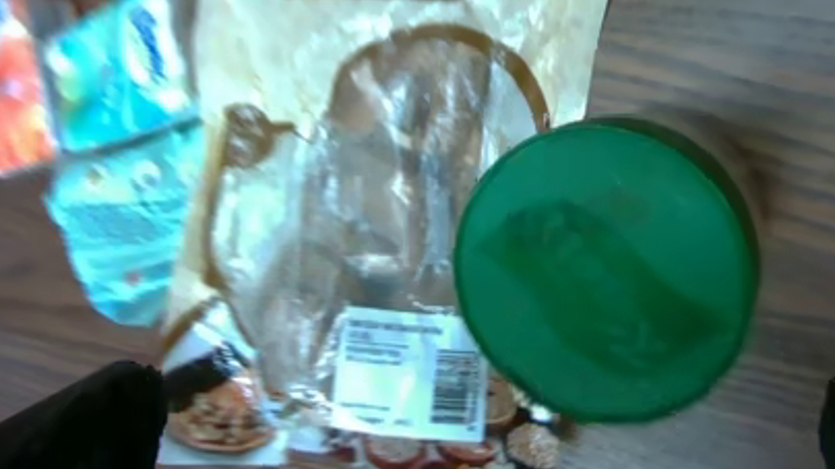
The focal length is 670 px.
I need to know which is nearer the camera, the green-lidded jar or the tan pouch. The green-lidded jar.
How much is the width of the barcode label? About 5.0 centimetres.
Quick one: depth of the barcode label? About 22.0 centimetres.
Using depth, how far is the tan pouch seen at (x=408, y=96) from the barcode label seen at (x=408, y=368)? About 8.9 centimetres.
